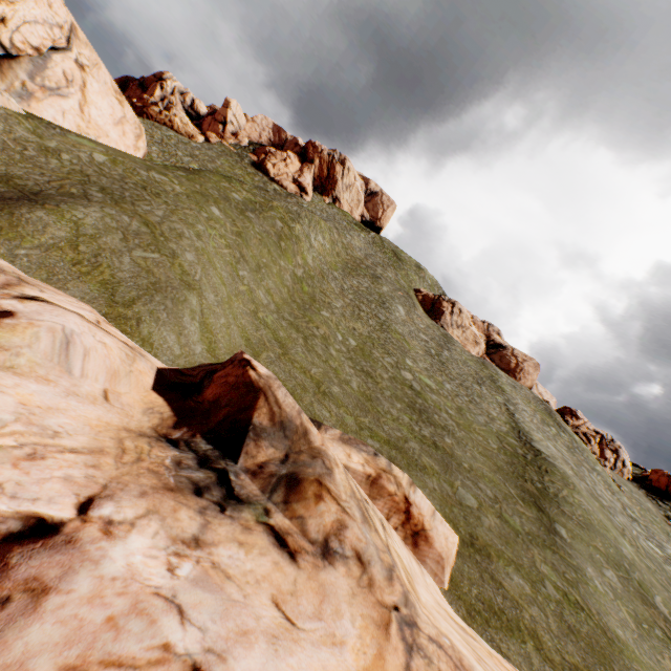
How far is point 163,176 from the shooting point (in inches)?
883

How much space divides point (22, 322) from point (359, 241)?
61.2 metres

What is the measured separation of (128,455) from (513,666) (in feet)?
40.4

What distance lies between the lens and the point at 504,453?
2566cm

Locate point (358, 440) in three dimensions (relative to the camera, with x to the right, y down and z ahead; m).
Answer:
(0.83, 3.87, 12.32)

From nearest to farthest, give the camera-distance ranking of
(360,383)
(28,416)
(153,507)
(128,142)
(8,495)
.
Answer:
(8,495)
(153,507)
(28,416)
(360,383)
(128,142)

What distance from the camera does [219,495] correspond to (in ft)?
22.5

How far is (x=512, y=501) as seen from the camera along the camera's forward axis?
19.3 meters

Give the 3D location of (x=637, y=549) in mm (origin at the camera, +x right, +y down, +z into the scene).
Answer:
(21468, 15218, 23812)

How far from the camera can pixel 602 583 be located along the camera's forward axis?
16.6 m

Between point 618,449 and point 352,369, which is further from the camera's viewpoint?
point 618,449

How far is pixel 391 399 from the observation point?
23.9m

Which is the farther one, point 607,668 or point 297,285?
point 297,285

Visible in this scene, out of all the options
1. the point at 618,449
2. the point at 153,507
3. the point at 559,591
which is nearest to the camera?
the point at 153,507

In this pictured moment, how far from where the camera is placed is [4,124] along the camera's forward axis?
16.1m

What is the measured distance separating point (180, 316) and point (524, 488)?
22.6m

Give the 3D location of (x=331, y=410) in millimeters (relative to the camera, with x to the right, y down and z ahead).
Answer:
(-197, 4022, 18000)

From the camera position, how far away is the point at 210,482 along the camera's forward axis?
698cm

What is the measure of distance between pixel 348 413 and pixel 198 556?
13.9 m

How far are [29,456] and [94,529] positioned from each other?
1878mm

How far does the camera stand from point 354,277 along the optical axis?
4534 centimetres

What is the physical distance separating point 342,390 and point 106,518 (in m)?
16.3

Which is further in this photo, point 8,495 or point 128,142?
point 128,142
